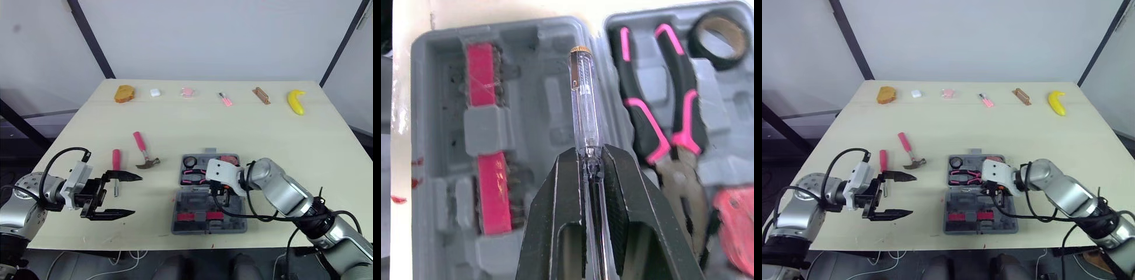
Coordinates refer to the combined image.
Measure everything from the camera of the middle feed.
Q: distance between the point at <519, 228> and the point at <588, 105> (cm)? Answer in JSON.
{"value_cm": 8.5}
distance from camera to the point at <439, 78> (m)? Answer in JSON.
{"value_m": 0.158}
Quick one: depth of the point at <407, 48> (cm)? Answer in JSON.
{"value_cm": 17.2}
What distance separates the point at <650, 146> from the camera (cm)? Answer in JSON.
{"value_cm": 14.2}
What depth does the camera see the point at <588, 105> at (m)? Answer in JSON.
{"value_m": 0.101}
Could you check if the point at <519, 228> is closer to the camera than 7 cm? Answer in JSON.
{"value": false}
